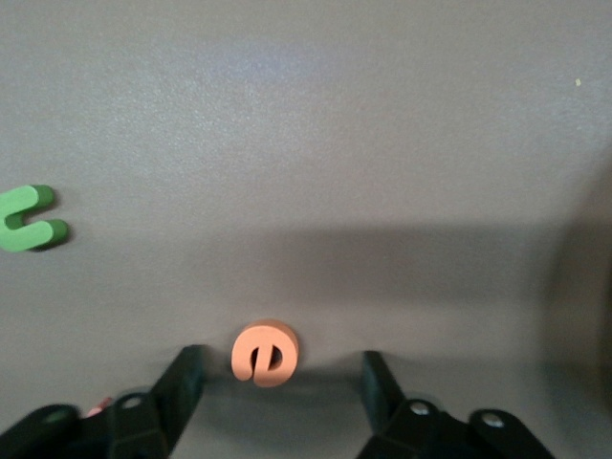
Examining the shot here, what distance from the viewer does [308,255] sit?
5.70 inches

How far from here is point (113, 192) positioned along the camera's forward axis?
0.15 meters

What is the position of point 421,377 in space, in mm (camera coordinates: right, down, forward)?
(45, 58, 147)

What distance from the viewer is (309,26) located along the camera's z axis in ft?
0.45

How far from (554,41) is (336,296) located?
0.12 meters

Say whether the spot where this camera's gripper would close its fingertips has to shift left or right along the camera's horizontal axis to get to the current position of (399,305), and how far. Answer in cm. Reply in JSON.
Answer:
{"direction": "right", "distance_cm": 4.6}

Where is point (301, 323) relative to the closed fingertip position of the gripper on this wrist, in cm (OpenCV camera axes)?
(0.8, -2.3, -1.6)

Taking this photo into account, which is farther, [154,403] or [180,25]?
[180,25]

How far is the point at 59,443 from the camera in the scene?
9.7 cm

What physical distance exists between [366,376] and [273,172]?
3.36 inches

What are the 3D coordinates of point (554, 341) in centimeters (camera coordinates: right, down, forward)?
(9.5, 4.3, 14.2)

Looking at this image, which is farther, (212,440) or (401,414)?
(212,440)

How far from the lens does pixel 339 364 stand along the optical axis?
14.9cm

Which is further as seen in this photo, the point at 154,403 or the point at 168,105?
the point at 168,105

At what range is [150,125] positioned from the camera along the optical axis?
0.469 feet

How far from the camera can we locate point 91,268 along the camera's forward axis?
15.0cm

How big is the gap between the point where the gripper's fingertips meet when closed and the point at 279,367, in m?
0.02

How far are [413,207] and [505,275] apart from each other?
1.73 inches

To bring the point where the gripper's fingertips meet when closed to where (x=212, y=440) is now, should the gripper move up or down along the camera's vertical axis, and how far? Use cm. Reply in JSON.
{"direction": "down", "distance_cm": 2.9}

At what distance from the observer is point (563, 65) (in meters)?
0.13

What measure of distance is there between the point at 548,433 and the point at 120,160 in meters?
0.20

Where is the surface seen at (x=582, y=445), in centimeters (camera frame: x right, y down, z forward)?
(10.8, 8.4, 14.5)

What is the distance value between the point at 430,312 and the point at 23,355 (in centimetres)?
17.1

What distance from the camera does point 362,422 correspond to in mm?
151

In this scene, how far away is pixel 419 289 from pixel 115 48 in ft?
0.49
